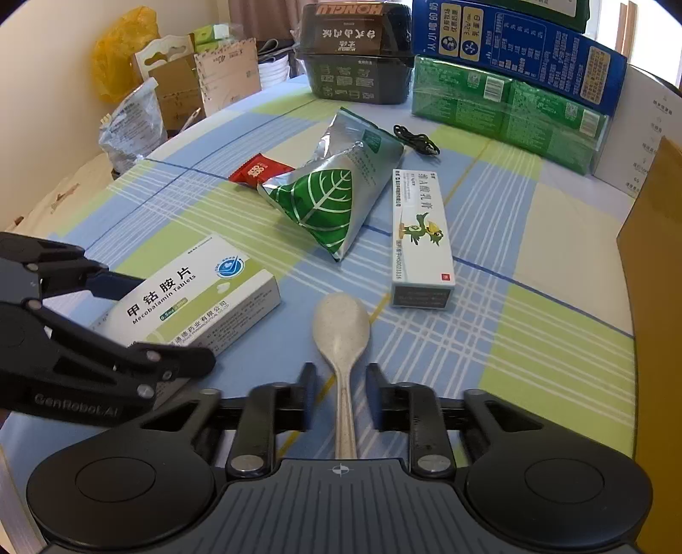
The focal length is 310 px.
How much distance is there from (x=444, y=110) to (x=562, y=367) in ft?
1.176

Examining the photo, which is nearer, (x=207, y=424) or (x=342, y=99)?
(x=207, y=424)

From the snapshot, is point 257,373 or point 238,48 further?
point 238,48

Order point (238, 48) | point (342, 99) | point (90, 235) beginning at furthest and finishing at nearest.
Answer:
point (238, 48) → point (342, 99) → point (90, 235)

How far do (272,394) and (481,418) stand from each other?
0.059 meters

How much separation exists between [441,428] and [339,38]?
1.617 ft

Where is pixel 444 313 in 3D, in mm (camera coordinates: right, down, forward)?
(66, 11, 197)

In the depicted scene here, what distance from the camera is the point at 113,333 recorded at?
0.160 m

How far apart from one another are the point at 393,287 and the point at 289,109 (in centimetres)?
39.5

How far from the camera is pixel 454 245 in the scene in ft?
0.769

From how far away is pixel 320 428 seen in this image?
0.153 meters

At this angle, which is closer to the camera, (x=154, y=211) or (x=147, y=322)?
(x=147, y=322)

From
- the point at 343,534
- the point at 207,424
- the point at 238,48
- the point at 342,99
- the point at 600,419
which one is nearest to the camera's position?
the point at 343,534

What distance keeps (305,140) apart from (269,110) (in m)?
0.149

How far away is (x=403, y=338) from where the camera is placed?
0.613ft

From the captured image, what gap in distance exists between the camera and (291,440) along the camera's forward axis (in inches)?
5.87

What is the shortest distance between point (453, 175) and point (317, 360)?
0.787 ft

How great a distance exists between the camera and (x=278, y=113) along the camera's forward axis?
0.425 meters

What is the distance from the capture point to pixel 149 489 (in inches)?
1.71

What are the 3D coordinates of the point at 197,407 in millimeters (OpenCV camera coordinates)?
(-40, 31, 79)

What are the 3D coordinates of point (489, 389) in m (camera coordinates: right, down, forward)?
(0.084, 0.052, 0.162)

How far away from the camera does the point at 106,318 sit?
167mm

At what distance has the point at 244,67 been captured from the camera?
1009 millimetres
